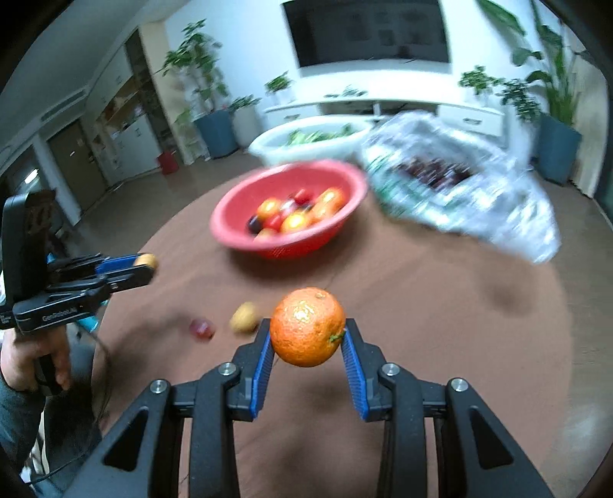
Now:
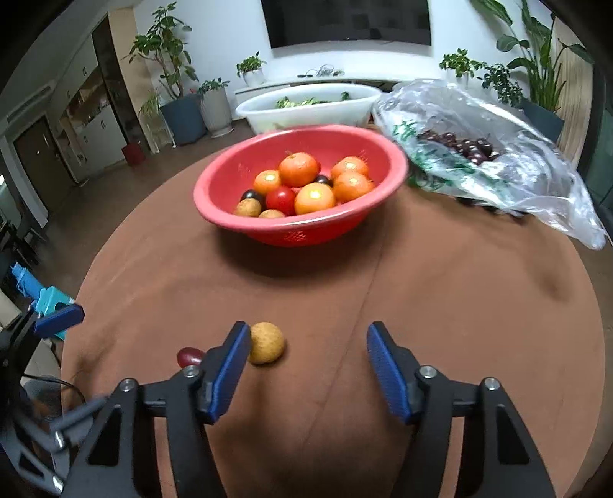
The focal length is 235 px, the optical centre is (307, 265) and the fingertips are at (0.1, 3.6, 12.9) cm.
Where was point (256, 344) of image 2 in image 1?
[236, 318]
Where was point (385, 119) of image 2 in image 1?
[363, 155]
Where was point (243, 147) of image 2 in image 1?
[252, 181]
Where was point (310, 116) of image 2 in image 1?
[309, 152]
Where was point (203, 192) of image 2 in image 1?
[218, 217]
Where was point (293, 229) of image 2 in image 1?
[276, 247]
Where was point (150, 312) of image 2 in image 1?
[175, 299]
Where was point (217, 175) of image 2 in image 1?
[231, 203]
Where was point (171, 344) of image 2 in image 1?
[187, 320]
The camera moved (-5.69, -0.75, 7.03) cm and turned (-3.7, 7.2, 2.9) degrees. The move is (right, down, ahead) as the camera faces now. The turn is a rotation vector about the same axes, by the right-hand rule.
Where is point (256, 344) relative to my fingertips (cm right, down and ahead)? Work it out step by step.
Same point in image 1: (236, 318)
Lens distortion: small
With the camera's turn undone = (236, 318) rotated by (3.7, -7.2, -2.9) degrees = (206, 309)
Parallax in x = 206 - 256 = -50 px
Pixels from centre = 206 - 307 = -101 px
Depth = (focal length * move right - pixels from centre * move ahead) / parallax = (235 * (-5.69) - (-101) * 7.03) / (-50) = (-1337.15 - (-710.03)) / (-50) = -627.12 / (-50) = 12.5 cm
Right of the camera ≈ -2.9 cm
Down from the camera ≈ 4.5 cm
Offset = (right, down, depth) - fingertips = (-2.9, 4.5, 12.5) - (0.1, 3.6, 12.9) = (-3.0, 0.9, -0.4) cm
Is that point where the fingertips would close? maybe
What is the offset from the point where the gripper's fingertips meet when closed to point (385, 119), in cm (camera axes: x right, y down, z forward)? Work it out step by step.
Same point in image 1: (363, 155)
Lens distortion: too large to triangulate
Depth ≈ 23.2 cm
Right of the camera ≈ 9.4 cm
Down from the camera ≈ -17.6 cm
Offset = (right, down, depth) - fingertips = (9.4, -17.6, 23.2) - (0.1, 3.6, 12.9) = (9.3, -21.2, 10.3) cm
Is that point where the fingertips would close? no
